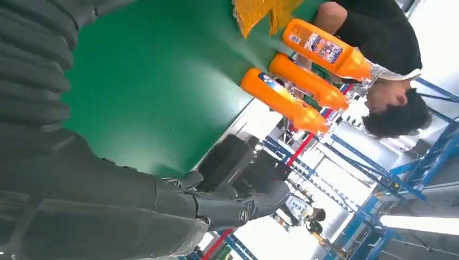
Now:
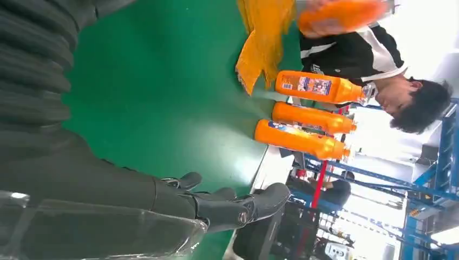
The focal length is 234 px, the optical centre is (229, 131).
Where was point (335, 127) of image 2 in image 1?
[327, 99]
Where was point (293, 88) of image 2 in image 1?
[300, 43]
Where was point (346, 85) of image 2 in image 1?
[356, 59]
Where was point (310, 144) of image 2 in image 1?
[292, 109]
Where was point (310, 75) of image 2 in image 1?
[324, 34]
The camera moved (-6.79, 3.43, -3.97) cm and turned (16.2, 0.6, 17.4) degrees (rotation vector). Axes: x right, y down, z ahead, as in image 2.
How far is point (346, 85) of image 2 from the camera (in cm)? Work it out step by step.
Match in image 1: (356, 59)
Lens distortion: small
With the camera's turn undone = (356, 59) rotated by (-16.2, -0.6, -17.4) degrees = (329, 95)
Shift in x = 329 - 346 = -17 px
Pixels from centre = 329 - 229 = 100 px
Depth = (focal length · move right - pixels from centre · move ahead) / shift = (234 · (-6.79) - 100 · (-3.97)) / (-17) = (-1588.86 - (-397)) / (-17) = -1191.86 / (-17) = 70.1 cm
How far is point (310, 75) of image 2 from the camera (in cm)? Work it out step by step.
Match in image 1: (324, 34)
Lens distortion: small
With the camera's turn undone = (324, 34) rotated by (-16.2, -0.6, -17.4) degrees = (292, 84)
Shift in x = 292 - 310 = -18 px
Pixels from centre = 292 - 229 = 63 px
Depth = (focal length · move right - pixels from centre · move ahead) / shift = (234 · (-6.79) - 63 · (-3.97)) / (-18) = (-1588.86 - (-250.11)) / (-18) = -1338.75 / (-18) = 74.4 cm
